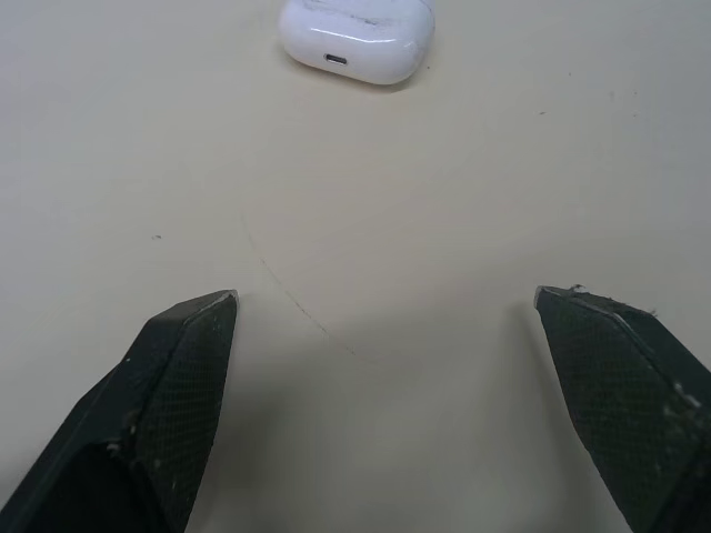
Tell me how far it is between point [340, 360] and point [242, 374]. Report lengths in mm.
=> 23
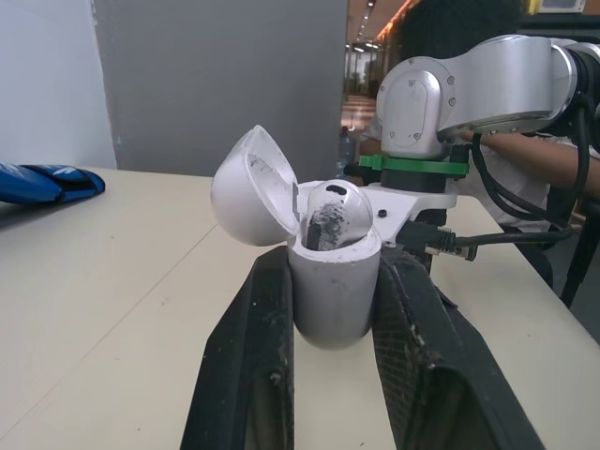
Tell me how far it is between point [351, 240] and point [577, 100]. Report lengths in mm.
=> 261
